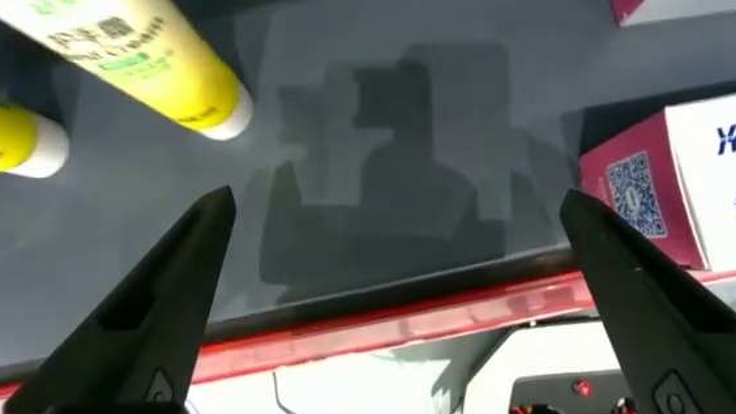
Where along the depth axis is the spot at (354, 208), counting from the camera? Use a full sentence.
In this image, the depth of the spot at (354, 208) is roughly 18.6 cm.

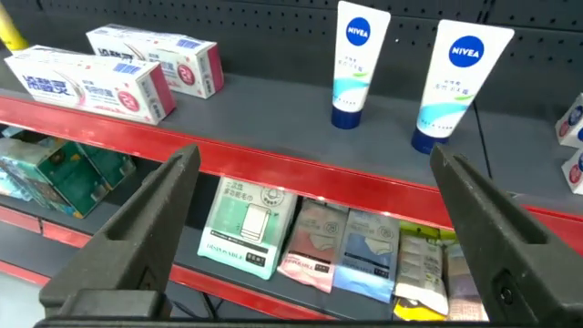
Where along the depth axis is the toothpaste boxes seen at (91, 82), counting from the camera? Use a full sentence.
In this image, the depth of the toothpaste boxes seen at (91, 82) is roughly 34.2 cm.

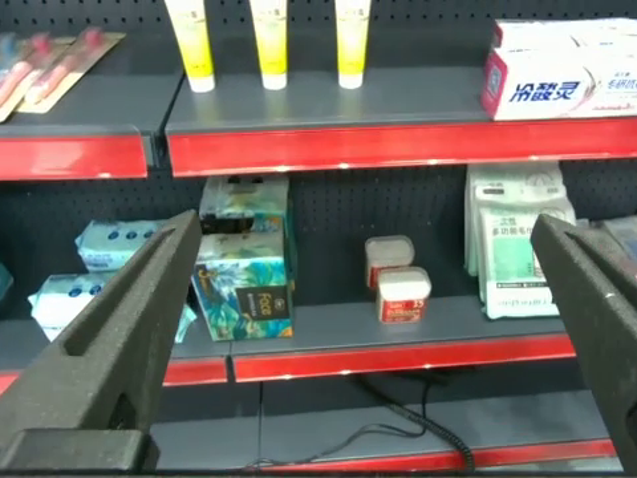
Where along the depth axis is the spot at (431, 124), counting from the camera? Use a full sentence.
In this image, the depth of the spot at (431, 124) is roughly 43.4 cm.

